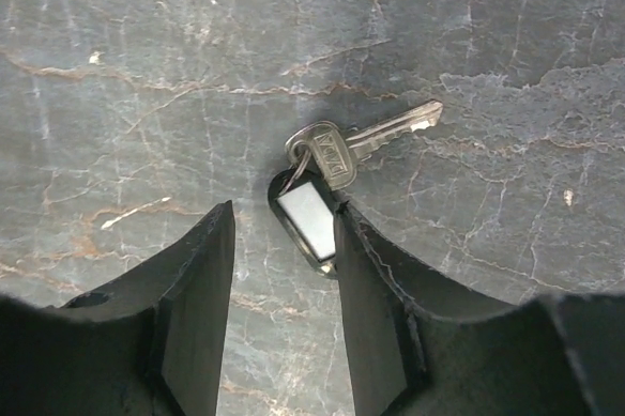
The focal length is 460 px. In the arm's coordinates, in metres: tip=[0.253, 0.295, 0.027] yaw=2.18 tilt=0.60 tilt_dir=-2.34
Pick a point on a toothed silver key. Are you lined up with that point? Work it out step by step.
Toothed silver key: pixel (339, 151)
Spot straight below the gripper: (289, 196)
Offset right in the image ≈ 0.018 m
Offset up in the image ≈ 0.017 m
Image right, in the arm's axes = (cos(yaw), sin(yaw)) = (cos(2.18), sin(2.18)) = (-0.572, 0.820)
Image up, in the arm's axes = (-sin(yaw), cos(yaw)) = (-0.820, -0.572)
Move = offset right × image right + offset up × image up = 0.018 × (-0.572, 0.820) + 0.017 × (-0.820, -0.572) = (-0.024, 0.005) m
Goal = tip + move = (0.253, 0.295) + (-0.024, 0.005) = (0.229, 0.300) m
Length of the move = √((-0.024)² + 0.005²) = 0.025 m
Lined up (within 0.02 m)? 0.025 ≥ 0.02, so no
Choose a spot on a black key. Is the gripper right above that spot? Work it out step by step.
Black key: pixel (305, 208)
Spot straight below the gripper: (289, 196)
Offset right in the image ≈ 0.006 m
Offset up in the image ≈ -0.004 m
Image right, in the arm's axes = (cos(yaw), sin(yaw)) = (cos(2.18), sin(2.18)) = (-0.572, 0.820)
Image up, in the arm's axes = (-sin(yaw), cos(yaw)) = (-0.820, -0.572)
Move = offset right × image right + offset up × image up = 0.006 × (-0.572, 0.820) + (-0.004) × (-0.820, -0.572) = (0.000, 0.007) m
Goal = tip + move = (0.253, 0.295) + (0.000, 0.007) = (0.253, 0.302) m
Length of the move = √(0.000² + 0.007²) = 0.007 m
Lined up (within 0.02 m)? 0.007 < 0.02, so yes
